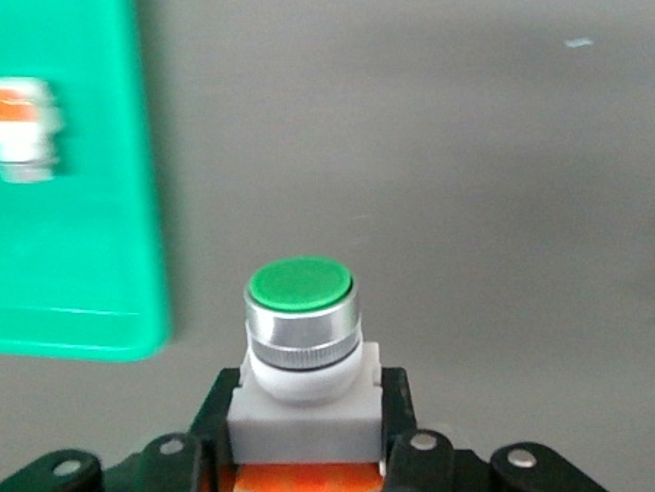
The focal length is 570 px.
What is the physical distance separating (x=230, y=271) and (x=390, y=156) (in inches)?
5.95

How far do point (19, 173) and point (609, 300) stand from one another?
42.5 cm

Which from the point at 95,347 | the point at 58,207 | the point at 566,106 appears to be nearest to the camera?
the point at 566,106

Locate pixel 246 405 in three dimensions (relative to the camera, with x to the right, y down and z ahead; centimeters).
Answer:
(-1.9, 3.8, 13.7)

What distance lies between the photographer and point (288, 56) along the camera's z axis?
34.1 centimetres

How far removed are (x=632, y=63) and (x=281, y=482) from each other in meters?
0.32

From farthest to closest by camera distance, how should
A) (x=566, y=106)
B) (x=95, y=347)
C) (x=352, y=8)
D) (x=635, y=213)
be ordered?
1. (x=95, y=347)
2. (x=635, y=213)
3. (x=566, y=106)
4. (x=352, y=8)

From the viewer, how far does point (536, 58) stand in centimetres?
33.1

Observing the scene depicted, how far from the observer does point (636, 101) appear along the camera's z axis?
34.0 cm

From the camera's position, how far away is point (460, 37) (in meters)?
0.33

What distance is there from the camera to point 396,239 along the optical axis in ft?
1.33

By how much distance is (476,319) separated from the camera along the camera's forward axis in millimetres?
440

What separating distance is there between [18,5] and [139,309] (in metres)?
0.23

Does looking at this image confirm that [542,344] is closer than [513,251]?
No

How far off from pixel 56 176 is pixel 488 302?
1.072ft

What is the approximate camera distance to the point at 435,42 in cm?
33.1

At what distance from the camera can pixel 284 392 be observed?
5.21 inches

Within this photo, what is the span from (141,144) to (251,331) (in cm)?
25.1

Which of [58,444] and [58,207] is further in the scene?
[58,444]

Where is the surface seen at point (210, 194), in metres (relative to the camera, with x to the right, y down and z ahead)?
(-0.082, -0.037, 0.396)

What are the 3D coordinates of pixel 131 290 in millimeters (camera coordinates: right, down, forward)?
(-151, 34, 443)

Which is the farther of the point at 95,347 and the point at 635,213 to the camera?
the point at 95,347

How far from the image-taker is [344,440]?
134 mm
